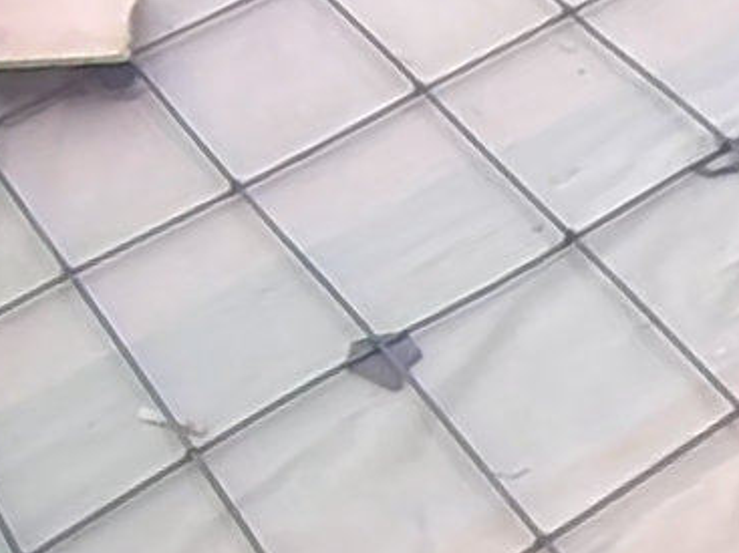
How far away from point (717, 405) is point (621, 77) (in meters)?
0.44

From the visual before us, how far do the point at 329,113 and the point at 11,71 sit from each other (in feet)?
1.16

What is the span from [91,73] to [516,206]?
0.49 m

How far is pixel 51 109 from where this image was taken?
1.49m

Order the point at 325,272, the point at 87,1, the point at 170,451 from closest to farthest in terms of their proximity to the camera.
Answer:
the point at 170,451, the point at 325,272, the point at 87,1

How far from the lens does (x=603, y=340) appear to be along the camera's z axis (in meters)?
1.36

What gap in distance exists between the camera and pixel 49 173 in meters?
1.46

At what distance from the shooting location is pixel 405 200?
147.2cm

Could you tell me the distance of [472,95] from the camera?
1562 millimetres

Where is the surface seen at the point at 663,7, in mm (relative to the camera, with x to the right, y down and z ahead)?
(355, -326, 1667)

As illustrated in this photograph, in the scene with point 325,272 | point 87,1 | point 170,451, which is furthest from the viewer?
point 87,1

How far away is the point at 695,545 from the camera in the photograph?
48.66 inches

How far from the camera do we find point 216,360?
132.6 cm

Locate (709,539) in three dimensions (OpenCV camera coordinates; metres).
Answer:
(0.307, 0.238, 1.239)

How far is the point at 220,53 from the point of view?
1.56 metres

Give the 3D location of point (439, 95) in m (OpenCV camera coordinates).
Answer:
(0.080, -0.206, 1.552)

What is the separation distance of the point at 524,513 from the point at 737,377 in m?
0.27

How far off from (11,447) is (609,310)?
1.983 ft

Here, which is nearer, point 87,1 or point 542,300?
point 542,300

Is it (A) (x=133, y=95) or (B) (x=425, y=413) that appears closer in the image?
(B) (x=425, y=413)

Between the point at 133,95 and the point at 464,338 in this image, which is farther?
the point at 133,95

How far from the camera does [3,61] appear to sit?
149.2cm

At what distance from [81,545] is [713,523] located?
1.884 feet
